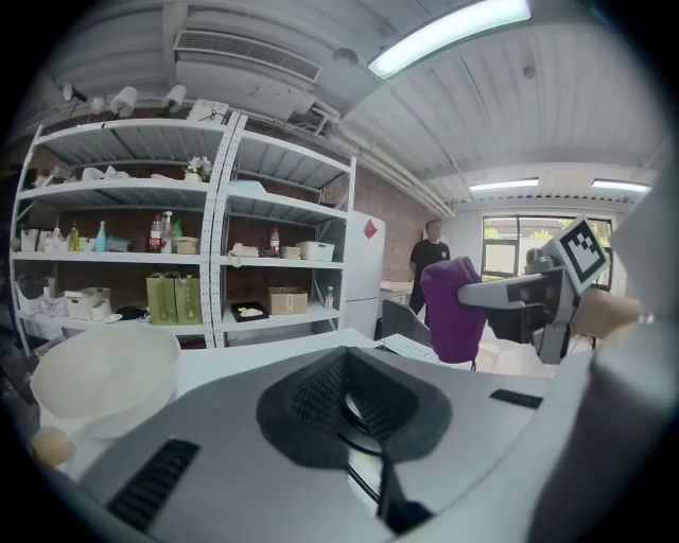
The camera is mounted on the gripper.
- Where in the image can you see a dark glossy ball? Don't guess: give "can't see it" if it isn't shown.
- can't see it
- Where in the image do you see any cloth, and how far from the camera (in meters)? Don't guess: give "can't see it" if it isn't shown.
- (453, 309), 0.18 meters
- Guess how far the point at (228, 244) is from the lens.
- I'd estimate 1.32 meters.
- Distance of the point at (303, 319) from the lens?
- 1.18 meters, roughly.
